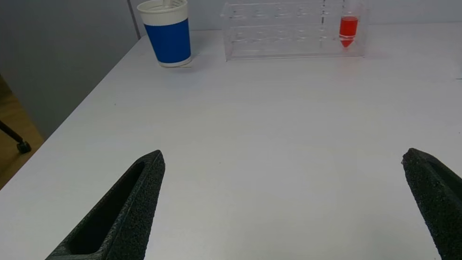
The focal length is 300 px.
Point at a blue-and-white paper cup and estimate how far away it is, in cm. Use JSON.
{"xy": [165, 19], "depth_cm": 46.5}
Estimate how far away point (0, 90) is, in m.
2.03
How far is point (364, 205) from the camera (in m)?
0.27
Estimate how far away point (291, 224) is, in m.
0.26
